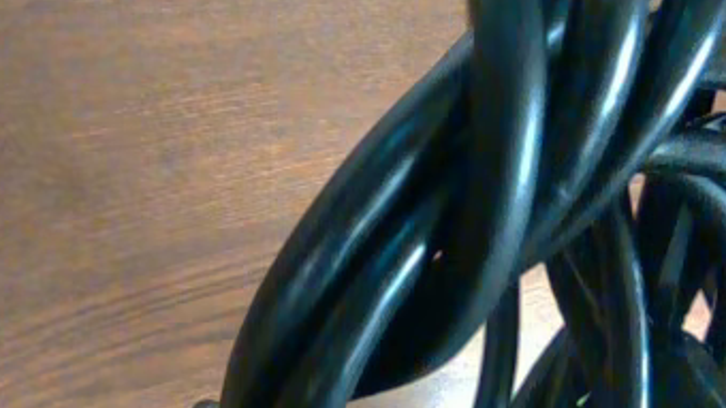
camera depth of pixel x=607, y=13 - 0.08 metres.
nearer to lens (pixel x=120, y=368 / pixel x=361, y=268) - Pixel x=361, y=268.
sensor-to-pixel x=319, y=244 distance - 0.08 metres.
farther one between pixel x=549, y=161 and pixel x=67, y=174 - Pixel x=67, y=174.
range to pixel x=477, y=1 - 0.08 metres.
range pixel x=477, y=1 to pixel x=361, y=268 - 0.03 metres.
